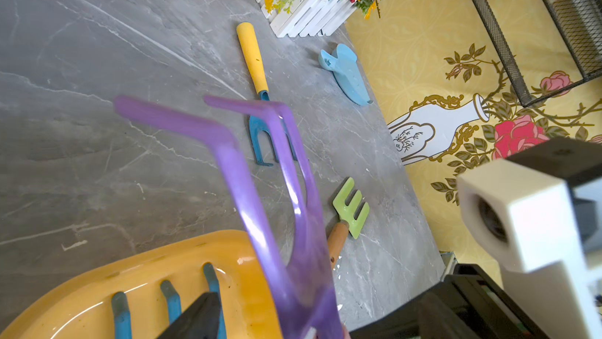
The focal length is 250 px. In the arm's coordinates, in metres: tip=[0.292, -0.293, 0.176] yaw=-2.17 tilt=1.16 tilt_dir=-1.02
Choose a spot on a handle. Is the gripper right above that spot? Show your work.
Handle: pixel (244, 29)
Going straight down, the gripper lands at: (171, 312)
Error right in the picture ≈ 0.001 m
Error up in the picture ≈ 0.335 m
Picture right, in the arm's axes = (cos(yaw), sin(yaw)) = (cos(-2.17), sin(-2.17)) = (-0.564, -0.826)
Picture up, in the arm's axes = (-sin(yaw), cos(yaw)) = (0.826, -0.564)
Move = error right × picture right + error up × picture up = 0.001 × (-0.564, -0.826) + 0.335 × (0.826, -0.564) = (0.276, -0.190) m
Goal = tip + move = (0.292, -0.293) + (0.276, -0.190) = (0.568, -0.483) m
Length of the move = √(0.276² + (-0.190)²) = 0.335 m
Lined up (within 0.02 m)? 0.335 ≥ 0.02, so no
